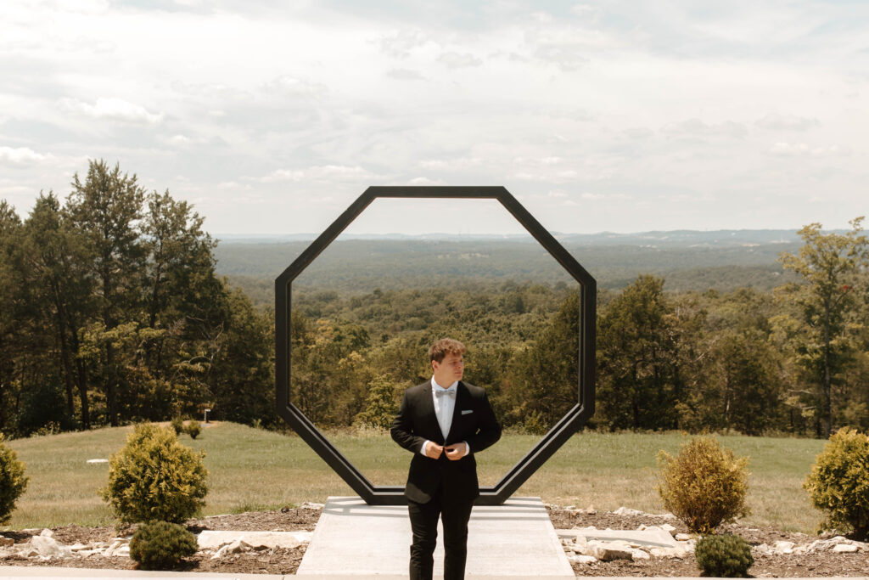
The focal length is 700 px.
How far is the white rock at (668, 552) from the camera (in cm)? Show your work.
Edges: (649, 552), (687, 552)
Actual span ≈ 33.1 cm
Span in the image = 687 − 649 = 38 px
Distance from the camera = focal length × actual span ÷ span in the image = 700 × 33.1 ÷ 38 = 609.7 cm
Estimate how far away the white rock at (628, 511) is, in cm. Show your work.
Edges: (612, 512), (644, 513)
Actual span ≈ 37.2 cm
Span in the image = √((644 − 612)² + (513 − 512)²) = 32 px
Distance from the camera = focal length × actual span ÷ span in the image = 700 × 37.2 ÷ 32 = 813.8 cm
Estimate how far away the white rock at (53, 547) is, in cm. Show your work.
Edges: (30, 543), (70, 552)
Actual span ≈ 36.7 cm
Span in the image = √((70 − 30)² + (552 − 543)²) = 41 px
Distance from the camera = focal length × actual span ÷ span in the image = 700 × 36.7 ÷ 41 = 626.6 cm
